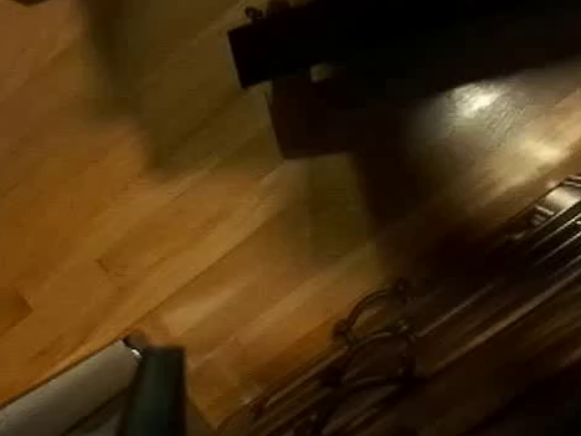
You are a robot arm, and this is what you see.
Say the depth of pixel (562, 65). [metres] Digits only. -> 1.197
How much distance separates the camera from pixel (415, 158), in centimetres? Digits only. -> 122.1
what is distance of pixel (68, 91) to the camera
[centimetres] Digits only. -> 126.9
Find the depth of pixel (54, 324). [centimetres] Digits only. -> 129.0
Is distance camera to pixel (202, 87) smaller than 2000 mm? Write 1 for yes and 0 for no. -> 1
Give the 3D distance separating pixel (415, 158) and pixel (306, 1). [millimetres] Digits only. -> 251
